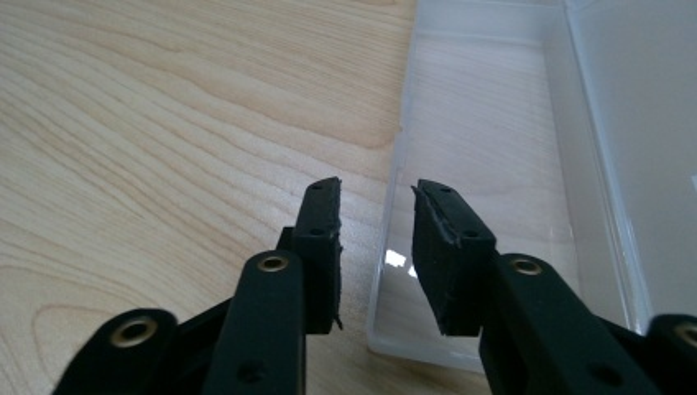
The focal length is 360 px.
Depth to point [314, 68], please. Answer in centimetres. Answer in JSON.
Answer:
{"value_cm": 18.4}
camera distance: point [101, 199] less than point [541, 298]? Answer in JSON.
Answer:
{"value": false}
Which one is less deep in the scene, the box at [493, 148] or point [438, 293]? Answer in JSON.
Answer:
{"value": "point [438, 293]"}
closer one? point [533, 101] / point [155, 209]
Answer in JSON.
Answer:
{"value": "point [155, 209]"}
